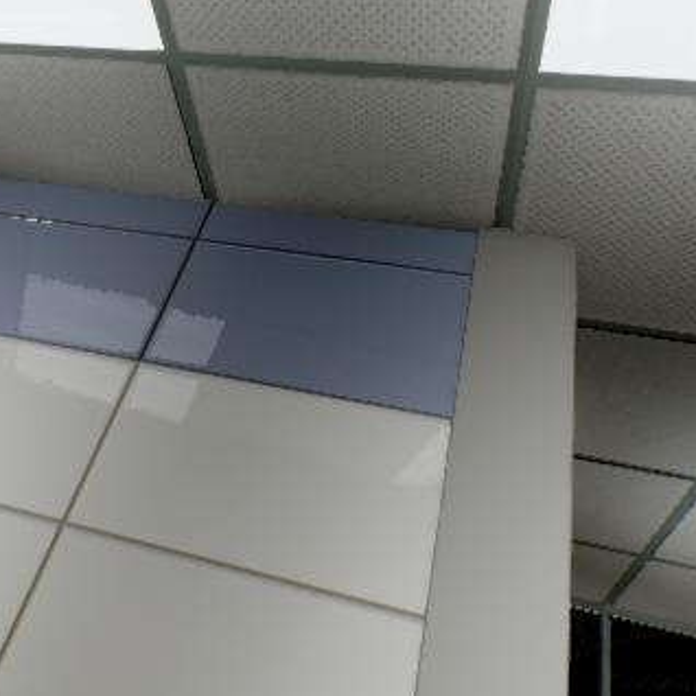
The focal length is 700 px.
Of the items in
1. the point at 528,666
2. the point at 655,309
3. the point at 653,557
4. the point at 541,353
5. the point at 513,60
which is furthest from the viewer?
the point at 653,557

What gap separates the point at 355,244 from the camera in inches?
90.9

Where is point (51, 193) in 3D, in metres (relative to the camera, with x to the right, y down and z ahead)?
(-1.14, -0.59, 2.52)

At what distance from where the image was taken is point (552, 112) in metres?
1.86

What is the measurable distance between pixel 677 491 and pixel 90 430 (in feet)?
8.81

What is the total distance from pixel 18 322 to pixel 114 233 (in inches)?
17.8

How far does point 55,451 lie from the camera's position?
1.94m

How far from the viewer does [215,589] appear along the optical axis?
5.70ft

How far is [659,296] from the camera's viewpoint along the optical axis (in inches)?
93.9

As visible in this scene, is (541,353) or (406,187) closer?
(541,353)

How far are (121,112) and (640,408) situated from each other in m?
2.27

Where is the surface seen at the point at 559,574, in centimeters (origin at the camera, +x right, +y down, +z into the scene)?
(46, 49, 171)

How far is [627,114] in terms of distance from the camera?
183 cm

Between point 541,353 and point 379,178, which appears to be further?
point 379,178

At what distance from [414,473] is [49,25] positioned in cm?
166

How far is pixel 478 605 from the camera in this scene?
1679 millimetres

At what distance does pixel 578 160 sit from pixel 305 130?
79 centimetres

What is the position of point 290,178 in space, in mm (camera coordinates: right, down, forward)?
(-197, -572, 2266)

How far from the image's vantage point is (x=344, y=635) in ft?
5.50

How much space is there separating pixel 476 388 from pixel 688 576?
2.93 m

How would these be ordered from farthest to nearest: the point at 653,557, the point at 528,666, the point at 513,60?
the point at 653,557, the point at 513,60, the point at 528,666

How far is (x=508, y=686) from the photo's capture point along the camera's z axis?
1595mm

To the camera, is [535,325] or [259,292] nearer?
[535,325]
